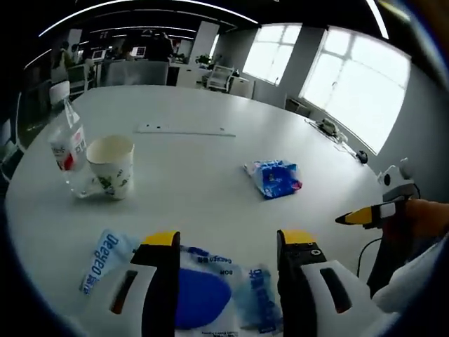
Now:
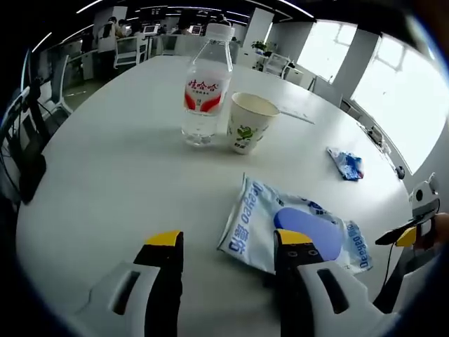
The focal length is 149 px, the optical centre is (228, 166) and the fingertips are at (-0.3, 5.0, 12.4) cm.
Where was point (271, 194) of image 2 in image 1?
[127, 246]
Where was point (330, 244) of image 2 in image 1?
[205, 306]
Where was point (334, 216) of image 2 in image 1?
[227, 263]
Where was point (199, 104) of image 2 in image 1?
[62, 164]
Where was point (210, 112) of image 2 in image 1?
[73, 169]
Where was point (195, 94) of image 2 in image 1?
[57, 157]
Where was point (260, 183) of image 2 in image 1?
[118, 234]
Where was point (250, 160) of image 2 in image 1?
[129, 203]
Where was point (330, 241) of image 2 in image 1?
[206, 302]
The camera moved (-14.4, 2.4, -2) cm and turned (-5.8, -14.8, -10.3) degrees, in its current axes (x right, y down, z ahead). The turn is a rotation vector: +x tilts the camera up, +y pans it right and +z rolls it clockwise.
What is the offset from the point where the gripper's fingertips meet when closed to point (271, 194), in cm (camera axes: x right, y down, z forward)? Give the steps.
Match in image 1: (127, 246)
Lens distortion: too large to triangulate
Depth: about 17.7 cm
Right of the camera: about 5.3 cm
Down from the camera: about 3.4 cm
From the fingertips = (right, down, depth) - fingertips = (5.3, 3.4, 17.7) - (-0.3, 5.0, 12.4) = (5.6, -1.6, 5.3) cm
Between the fingers? no
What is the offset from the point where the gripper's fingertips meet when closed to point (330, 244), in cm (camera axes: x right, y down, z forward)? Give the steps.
Match in image 1: (205, 306)
Lens distortion: too large to triangulate
Depth: about 13.2 cm
Right of the camera: about 12.6 cm
Down from the camera: about 9.6 cm
From the fingertips = (right, down, depth) - fingertips = (12.6, 9.6, 13.2) - (-0.3, 5.0, 12.4) = (12.9, 4.6, 0.8) cm
Between the fingers? no
